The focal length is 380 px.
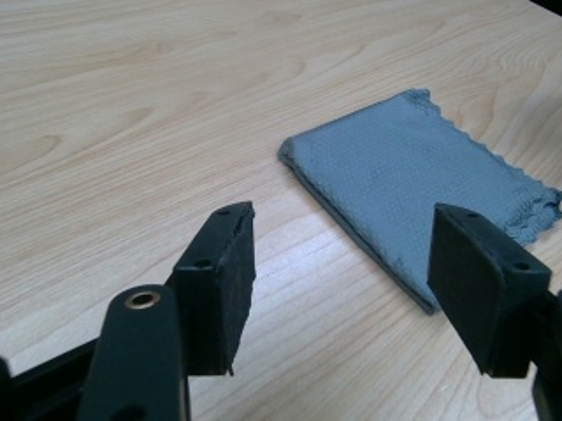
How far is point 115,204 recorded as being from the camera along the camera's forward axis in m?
0.184

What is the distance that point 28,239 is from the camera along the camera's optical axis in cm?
16.9

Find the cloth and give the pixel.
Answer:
(424, 188)

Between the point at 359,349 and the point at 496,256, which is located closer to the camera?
the point at 496,256

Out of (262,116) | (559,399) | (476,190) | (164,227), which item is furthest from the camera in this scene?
(262,116)

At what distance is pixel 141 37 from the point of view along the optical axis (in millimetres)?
277

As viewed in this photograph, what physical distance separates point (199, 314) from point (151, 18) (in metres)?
0.291

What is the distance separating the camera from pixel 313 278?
0.559 feet

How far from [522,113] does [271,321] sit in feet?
0.821

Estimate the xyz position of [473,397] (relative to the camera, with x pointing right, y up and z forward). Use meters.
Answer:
(0.076, -0.074, 0.144)

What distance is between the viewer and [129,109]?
0.228 m

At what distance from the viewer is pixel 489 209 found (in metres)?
0.205

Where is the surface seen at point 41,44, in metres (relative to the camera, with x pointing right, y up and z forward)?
(-0.156, 0.108, 0.258)

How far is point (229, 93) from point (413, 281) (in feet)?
0.533

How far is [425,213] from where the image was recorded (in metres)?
0.201

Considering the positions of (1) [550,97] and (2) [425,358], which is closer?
(2) [425,358]

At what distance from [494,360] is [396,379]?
8.6cm

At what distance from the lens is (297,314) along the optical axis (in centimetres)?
15.9
